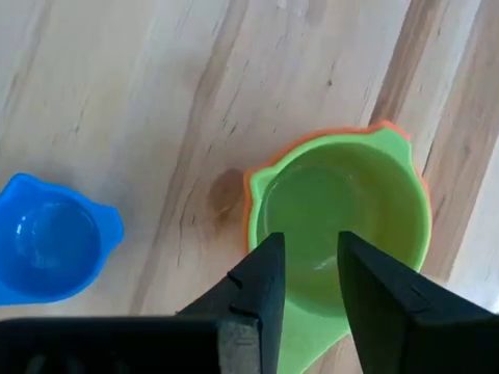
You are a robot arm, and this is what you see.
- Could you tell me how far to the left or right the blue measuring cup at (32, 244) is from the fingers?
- Left by 132 millimeters.
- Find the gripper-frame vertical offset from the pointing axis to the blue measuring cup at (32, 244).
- Down by 27 millimeters.
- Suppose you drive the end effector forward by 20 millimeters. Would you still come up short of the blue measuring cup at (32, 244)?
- Yes.
